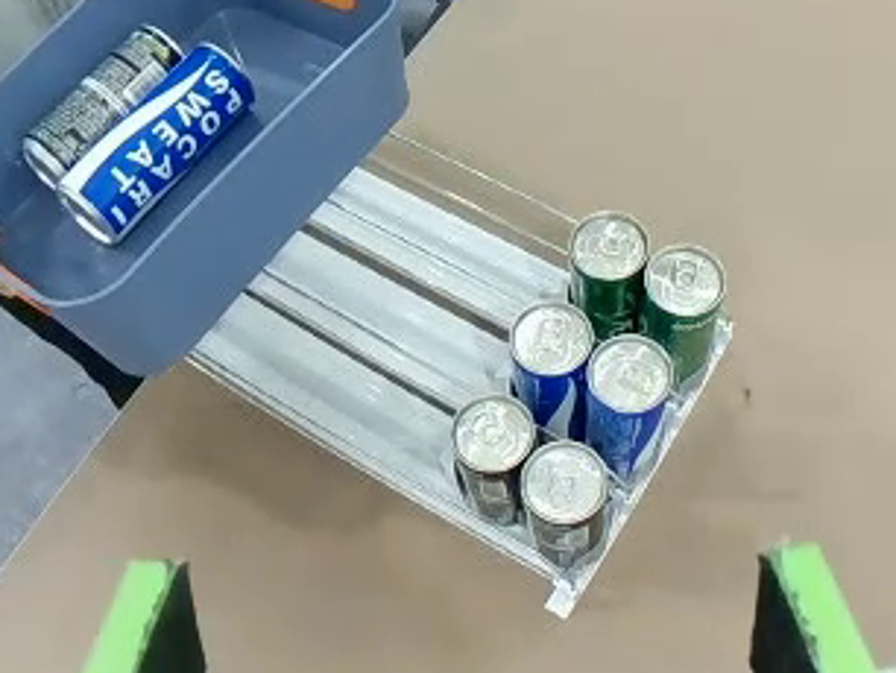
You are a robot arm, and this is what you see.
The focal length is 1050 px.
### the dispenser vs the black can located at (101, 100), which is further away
dispenser

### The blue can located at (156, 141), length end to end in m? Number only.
0.14

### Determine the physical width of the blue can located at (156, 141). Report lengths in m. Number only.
0.05

